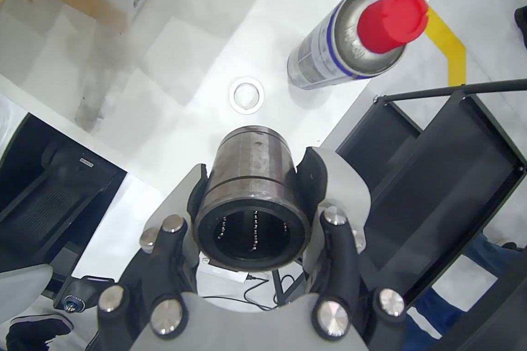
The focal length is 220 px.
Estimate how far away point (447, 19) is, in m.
0.804
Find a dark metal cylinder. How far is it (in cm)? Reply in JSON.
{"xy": [250, 202], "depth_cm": 8.8}
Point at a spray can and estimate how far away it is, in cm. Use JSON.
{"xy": [345, 52], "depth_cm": 15.2}
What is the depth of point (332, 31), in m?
0.152
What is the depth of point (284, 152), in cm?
11.8
